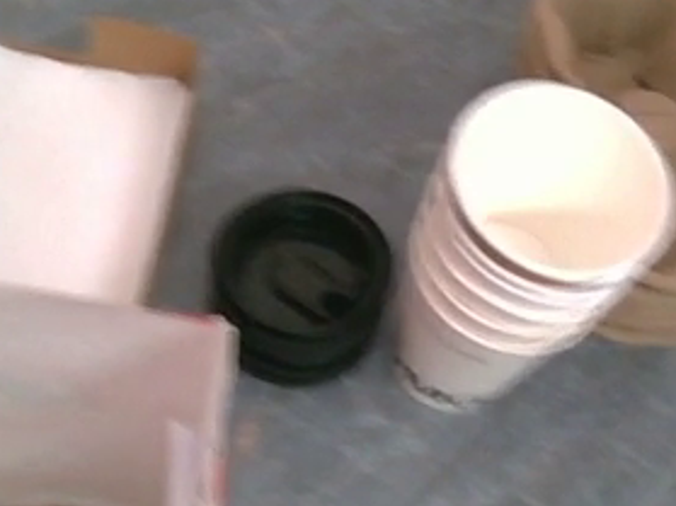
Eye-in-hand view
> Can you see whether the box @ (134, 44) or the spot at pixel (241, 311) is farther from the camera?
the box @ (134, 44)
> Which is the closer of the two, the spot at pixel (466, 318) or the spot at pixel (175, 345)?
the spot at pixel (175, 345)
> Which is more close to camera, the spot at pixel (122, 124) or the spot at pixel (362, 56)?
the spot at pixel (122, 124)
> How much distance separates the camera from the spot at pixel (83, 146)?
approximately 52.4 centimeters
